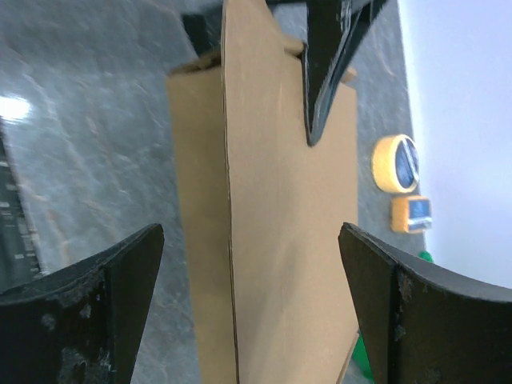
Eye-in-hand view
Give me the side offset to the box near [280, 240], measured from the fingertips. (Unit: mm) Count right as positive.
+16

